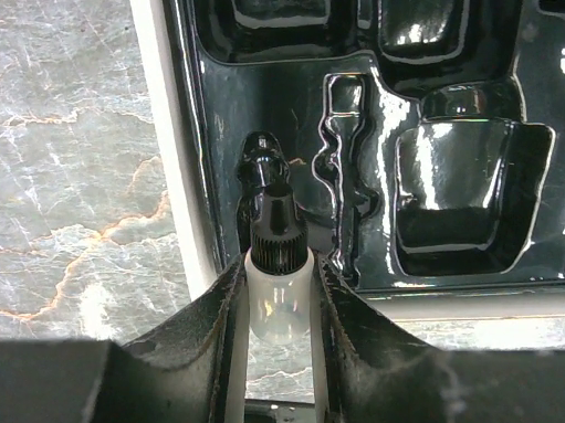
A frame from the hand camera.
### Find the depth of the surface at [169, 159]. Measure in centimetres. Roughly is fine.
15 cm

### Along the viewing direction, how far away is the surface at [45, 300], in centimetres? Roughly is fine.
26 cm

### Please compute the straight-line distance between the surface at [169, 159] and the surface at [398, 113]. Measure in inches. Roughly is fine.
3 in

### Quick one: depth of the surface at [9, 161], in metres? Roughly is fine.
0.22 m

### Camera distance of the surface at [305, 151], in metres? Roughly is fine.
0.15 m

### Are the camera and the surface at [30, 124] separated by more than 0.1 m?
yep

